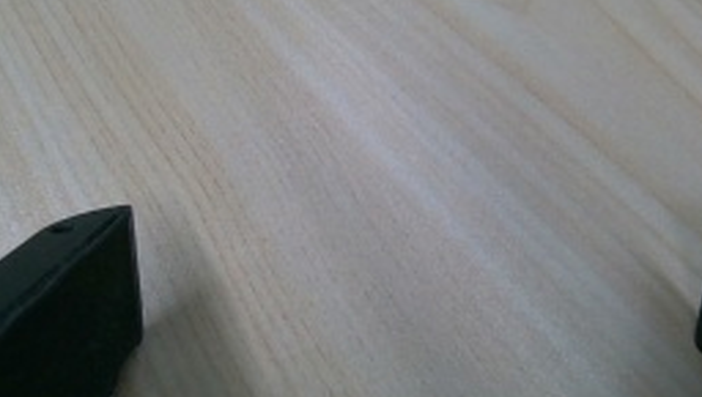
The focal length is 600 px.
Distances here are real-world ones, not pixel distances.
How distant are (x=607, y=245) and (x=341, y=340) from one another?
49mm

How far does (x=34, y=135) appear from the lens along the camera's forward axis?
116mm

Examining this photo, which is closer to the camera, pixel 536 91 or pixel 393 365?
pixel 393 365

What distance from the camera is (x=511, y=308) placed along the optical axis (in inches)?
3.93

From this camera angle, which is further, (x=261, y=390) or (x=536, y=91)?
(x=536, y=91)

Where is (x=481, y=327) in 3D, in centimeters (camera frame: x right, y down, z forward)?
(2.1, 2.1, 9.8)

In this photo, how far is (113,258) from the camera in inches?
2.96

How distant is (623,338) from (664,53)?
63mm

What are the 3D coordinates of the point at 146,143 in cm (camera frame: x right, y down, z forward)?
(-3.9, -1.1, 11.5)

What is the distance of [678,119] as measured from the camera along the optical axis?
0.116 m

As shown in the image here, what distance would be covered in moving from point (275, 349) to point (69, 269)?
0.040 metres

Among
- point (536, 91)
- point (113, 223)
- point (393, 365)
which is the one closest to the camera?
point (113, 223)

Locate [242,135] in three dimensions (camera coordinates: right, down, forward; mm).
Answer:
(-21, -12, 116)

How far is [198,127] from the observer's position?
0.117 meters

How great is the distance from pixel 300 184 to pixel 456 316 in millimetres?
37

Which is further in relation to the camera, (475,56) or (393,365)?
(475,56)

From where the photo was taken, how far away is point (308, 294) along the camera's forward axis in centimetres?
10.1

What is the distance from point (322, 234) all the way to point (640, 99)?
2.73 inches

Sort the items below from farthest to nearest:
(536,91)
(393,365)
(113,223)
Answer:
(536,91) → (393,365) → (113,223)

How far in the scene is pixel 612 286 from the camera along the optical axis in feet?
0.331

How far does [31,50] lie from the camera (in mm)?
126

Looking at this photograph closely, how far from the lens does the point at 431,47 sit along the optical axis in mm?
124

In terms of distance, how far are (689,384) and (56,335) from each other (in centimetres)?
9.1
